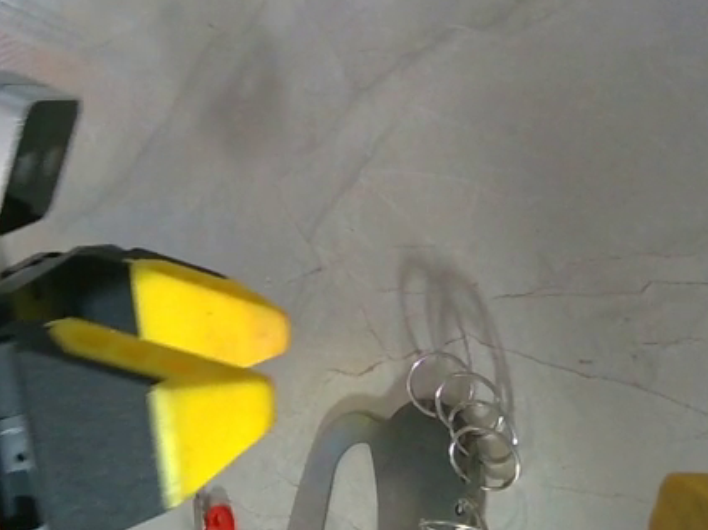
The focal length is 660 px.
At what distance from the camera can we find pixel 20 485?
0.549 feet

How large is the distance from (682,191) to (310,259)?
153 millimetres

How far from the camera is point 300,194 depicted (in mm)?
308

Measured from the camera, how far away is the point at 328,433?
0.266 meters

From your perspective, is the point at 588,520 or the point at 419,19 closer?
the point at 588,520

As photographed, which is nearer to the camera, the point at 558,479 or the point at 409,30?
the point at 558,479

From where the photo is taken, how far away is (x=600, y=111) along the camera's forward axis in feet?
0.703

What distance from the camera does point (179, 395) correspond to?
161 mm

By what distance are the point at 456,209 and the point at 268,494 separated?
0.146m

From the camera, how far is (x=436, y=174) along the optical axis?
0.836 feet

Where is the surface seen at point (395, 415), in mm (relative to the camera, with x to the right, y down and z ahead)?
(15, 56, 245)

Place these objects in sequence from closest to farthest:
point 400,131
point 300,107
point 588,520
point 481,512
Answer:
point 588,520 < point 481,512 < point 400,131 < point 300,107

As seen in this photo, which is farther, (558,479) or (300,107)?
(300,107)

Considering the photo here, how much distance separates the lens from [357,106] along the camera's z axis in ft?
0.961

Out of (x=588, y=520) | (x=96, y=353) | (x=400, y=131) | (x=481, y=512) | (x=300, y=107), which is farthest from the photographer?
(x=300, y=107)

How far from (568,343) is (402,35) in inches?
5.93

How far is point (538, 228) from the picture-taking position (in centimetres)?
22.1

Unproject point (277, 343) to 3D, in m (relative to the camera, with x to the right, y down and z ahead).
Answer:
(-0.029, 0.029, 0.245)

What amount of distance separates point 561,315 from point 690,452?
5.2 cm

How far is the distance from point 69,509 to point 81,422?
0.025 meters

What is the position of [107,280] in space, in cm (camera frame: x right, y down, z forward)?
(-8.8, 0.5, 23.1)

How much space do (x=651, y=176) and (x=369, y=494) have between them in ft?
0.480

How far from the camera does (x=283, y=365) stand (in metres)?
0.293
